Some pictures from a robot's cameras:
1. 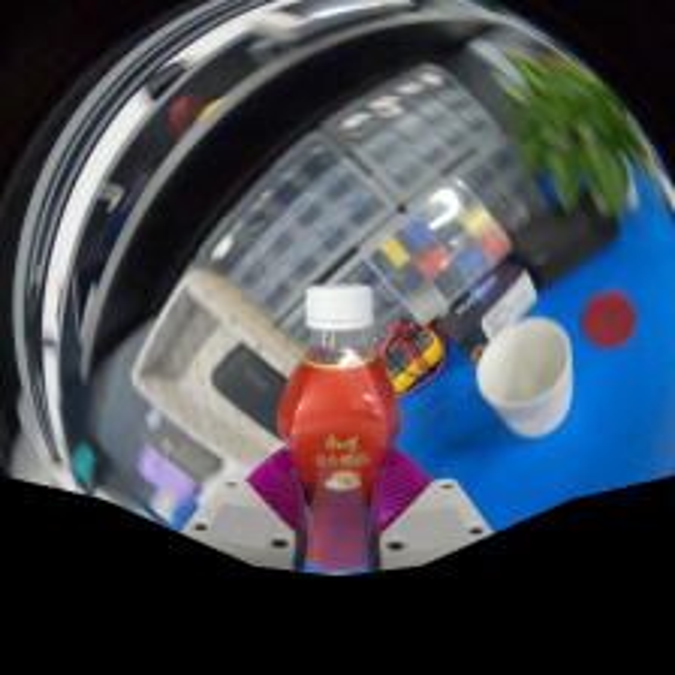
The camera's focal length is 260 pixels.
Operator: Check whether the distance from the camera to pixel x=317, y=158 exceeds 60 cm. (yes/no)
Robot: No.
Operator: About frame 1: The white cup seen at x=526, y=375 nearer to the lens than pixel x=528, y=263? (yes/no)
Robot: Yes.
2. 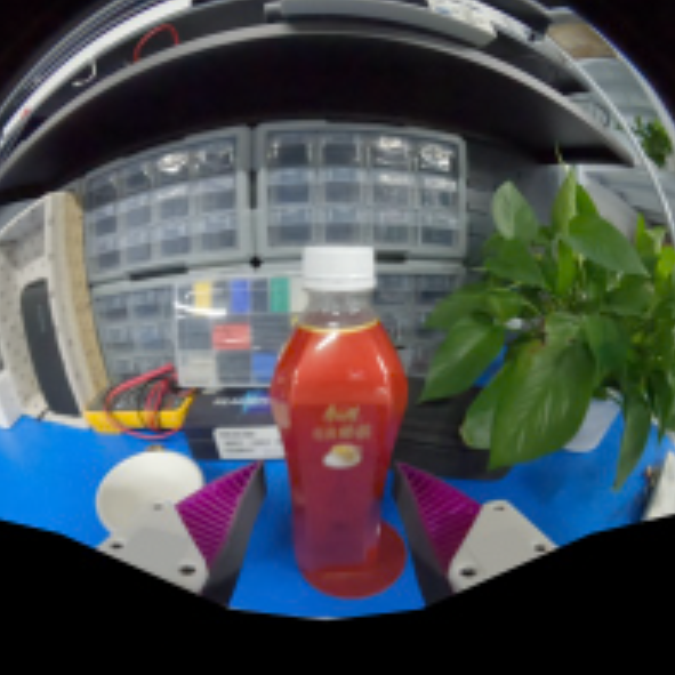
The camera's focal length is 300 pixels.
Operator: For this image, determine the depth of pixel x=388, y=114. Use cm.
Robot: 40.3 cm.
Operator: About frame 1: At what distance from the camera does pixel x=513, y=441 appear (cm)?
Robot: 20.1 cm.
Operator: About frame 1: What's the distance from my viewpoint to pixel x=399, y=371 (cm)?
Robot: 36.5 cm.
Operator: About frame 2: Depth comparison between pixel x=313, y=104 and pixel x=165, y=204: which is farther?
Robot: Pixel x=313, y=104.
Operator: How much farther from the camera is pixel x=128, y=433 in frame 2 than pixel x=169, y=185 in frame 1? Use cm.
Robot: 8.1 cm.
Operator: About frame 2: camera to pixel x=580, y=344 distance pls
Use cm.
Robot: 15.7 cm.
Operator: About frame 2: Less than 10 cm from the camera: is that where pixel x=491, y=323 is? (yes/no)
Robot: No.
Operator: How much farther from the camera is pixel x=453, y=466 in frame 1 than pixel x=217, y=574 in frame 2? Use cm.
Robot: 18.0 cm.
